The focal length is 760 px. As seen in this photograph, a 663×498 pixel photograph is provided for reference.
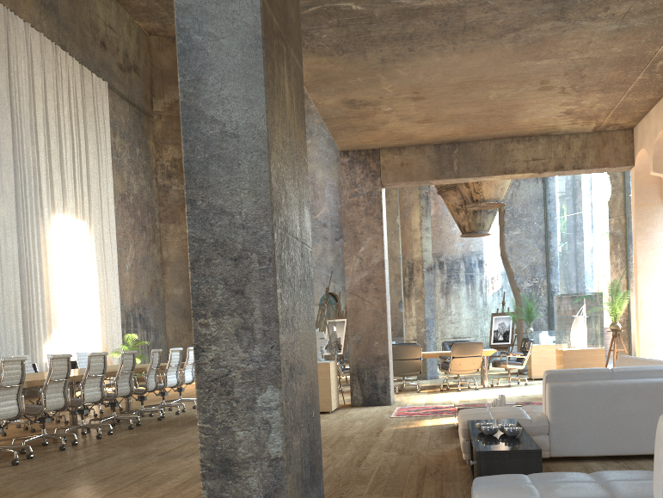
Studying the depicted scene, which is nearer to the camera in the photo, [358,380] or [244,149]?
[244,149]

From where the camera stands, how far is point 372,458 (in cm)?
632

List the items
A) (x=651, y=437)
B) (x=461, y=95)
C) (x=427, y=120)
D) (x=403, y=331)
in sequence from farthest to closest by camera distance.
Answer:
(x=403, y=331) > (x=427, y=120) > (x=461, y=95) > (x=651, y=437)

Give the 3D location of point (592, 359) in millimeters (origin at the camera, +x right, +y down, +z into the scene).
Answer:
(3810, 1605, 10840)

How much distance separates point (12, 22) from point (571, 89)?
13.7 m

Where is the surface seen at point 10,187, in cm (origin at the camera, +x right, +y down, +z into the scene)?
(-701, -130, 1716)

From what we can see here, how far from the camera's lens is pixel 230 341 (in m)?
3.78

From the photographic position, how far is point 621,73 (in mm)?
8763

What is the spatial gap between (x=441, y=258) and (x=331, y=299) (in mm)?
4070

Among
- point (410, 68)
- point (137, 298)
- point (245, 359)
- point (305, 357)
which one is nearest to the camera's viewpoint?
point (245, 359)

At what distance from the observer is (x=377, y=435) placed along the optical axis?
308 inches

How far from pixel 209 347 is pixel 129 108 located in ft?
73.1

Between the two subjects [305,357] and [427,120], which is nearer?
[305,357]

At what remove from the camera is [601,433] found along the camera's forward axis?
5.66 metres

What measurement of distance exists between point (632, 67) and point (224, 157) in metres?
6.24

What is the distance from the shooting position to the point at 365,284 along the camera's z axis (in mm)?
11453

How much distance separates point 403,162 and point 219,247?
7.99 m

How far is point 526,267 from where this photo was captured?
17.4m

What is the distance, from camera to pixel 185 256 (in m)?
26.6

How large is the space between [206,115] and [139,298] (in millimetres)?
20925

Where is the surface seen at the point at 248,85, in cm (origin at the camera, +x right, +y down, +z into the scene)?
(-40, -79, 391)

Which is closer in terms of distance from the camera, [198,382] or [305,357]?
[198,382]

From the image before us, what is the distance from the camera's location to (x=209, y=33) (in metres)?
3.97
